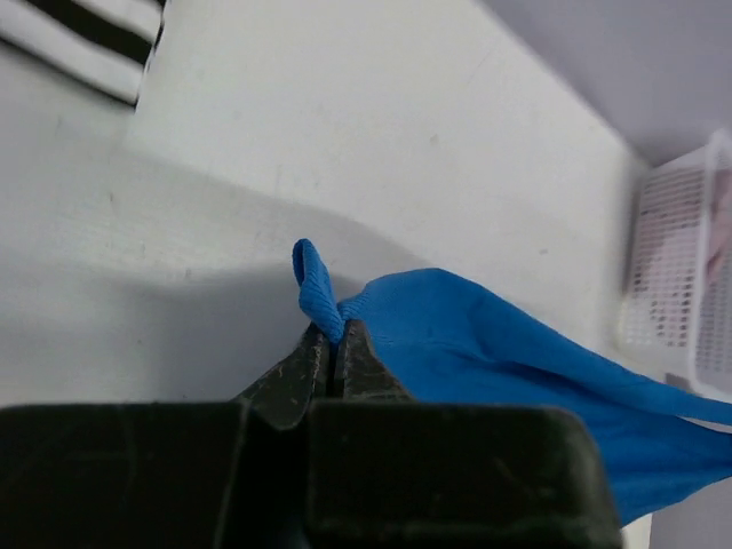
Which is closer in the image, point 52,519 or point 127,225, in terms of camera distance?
point 52,519

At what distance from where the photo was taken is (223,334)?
311mm

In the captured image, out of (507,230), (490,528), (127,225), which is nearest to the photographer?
(490,528)

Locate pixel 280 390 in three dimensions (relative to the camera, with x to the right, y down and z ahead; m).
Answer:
(-0.015, 0.022, 0.086)

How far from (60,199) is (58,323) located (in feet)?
0.233

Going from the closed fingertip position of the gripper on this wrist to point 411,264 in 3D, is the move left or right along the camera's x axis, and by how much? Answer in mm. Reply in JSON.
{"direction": "right", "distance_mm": 54}

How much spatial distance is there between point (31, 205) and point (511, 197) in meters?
0.435

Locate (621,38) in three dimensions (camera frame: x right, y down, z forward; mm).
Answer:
(289, -263, 486)

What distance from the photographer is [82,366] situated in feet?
0.862

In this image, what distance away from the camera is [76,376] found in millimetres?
260

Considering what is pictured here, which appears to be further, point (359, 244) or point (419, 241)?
point (419, 241)

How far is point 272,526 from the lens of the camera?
0.057 metres

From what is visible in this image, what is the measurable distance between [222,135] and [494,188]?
0.294 metres

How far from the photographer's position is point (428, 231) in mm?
423

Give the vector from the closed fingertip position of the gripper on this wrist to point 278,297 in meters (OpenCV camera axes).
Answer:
(-0.053, -0.003, 0.186)

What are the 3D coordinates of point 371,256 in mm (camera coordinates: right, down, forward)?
(12, -19, 385)

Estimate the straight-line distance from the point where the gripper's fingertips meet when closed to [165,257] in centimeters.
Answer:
18.6

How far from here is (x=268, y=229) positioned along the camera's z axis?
331mm

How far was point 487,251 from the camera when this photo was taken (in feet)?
1.551

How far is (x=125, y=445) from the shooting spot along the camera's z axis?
0.108 ft

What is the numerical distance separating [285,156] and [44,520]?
0.329 metres

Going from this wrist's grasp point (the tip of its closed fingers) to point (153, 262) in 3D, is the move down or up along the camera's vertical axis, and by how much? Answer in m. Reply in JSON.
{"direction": "up", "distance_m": 0.027}

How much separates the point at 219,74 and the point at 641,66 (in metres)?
0.487

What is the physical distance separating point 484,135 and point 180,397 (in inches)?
15.03

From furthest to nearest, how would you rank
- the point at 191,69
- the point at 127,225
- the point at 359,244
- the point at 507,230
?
the point at 507,230 > the point at 359,244 > the point at 191,69 > the point at 127,225

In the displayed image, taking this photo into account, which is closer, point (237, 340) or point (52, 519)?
point (52, 519)

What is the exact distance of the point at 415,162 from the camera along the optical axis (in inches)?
16.32
